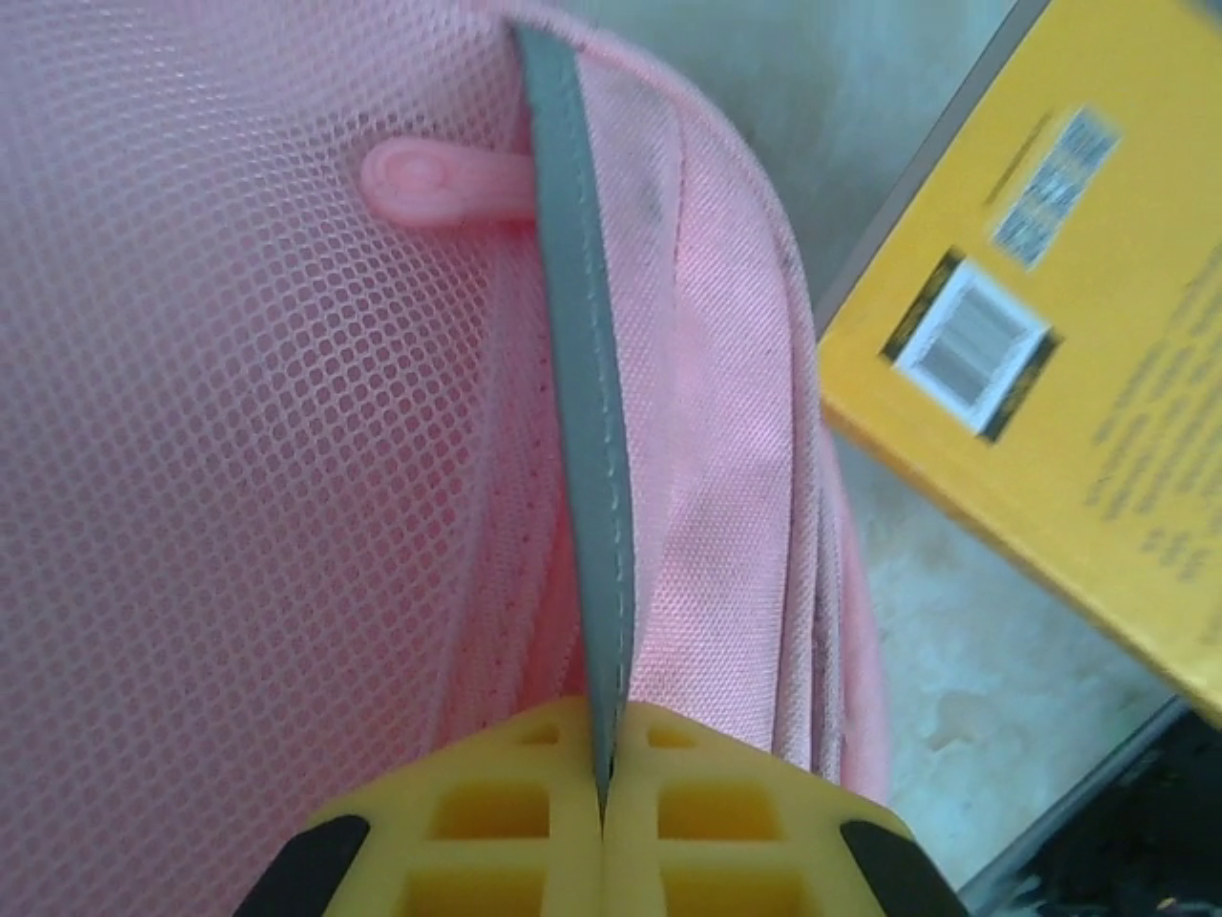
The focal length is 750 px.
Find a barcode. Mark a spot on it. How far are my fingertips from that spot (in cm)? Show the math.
Where the fingertips would meet: pixel (604, 739), depth: about 9.4 cm
Barcode: pixel (974, 342), depth: about 18.8 cm
Forward = object depth - fingertip depth = 18.8 - 9.4 = 9.4 cm
Right of the fingertips: about 9.4 cm
Down from the fingertips: about -6.5 cm
Total distance = sqrt(forward^2 + right^2 + down^2) = sqrt(9.4^2 + 9.4^2 + (-6.5)^2) = 14.8 cm
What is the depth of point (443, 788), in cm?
7.0
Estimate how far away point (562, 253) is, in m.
0.09
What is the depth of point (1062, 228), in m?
0.19
